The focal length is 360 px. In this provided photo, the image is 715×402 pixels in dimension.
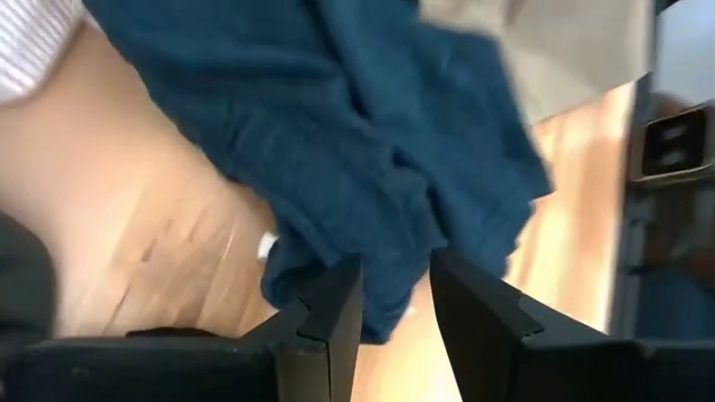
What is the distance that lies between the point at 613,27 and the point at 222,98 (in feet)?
0.773

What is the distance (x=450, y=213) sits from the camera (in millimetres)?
158

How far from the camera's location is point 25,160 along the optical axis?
15.7cm

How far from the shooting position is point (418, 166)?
0.155m

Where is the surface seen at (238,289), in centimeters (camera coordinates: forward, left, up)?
(17.4, 5.9, -4.1)

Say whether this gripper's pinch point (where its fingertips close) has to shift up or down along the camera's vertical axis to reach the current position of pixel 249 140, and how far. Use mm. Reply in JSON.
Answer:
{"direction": "up", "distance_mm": 45}

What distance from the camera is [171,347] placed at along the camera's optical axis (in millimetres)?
36

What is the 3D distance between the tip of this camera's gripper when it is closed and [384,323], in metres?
0.060

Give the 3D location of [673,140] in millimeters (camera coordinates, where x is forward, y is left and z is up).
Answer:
(221, -193, 40)

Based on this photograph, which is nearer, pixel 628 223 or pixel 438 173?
pixel 438 173

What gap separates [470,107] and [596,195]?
0.137 meters

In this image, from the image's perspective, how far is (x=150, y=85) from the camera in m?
0.144

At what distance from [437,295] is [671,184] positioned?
215mm

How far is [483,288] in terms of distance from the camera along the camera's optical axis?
7.6cm

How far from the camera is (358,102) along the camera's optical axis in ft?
0.501

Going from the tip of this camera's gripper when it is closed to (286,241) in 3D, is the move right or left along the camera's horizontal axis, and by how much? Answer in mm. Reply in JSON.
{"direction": "left", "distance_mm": 41}

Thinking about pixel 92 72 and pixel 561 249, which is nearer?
pixel 92 72

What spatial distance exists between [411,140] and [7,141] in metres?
0.177

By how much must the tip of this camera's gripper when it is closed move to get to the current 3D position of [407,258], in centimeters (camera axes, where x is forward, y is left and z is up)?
(4.4, -1.0, -0.4)

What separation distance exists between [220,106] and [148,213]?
0.064 m

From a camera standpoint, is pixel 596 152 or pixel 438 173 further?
pixel 596 152

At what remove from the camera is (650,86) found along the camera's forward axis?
269mm

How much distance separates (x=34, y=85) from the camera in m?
0.162

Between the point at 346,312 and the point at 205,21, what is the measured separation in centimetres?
12.7

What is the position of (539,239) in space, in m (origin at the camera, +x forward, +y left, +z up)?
(0.228, -0.113, -0.022)
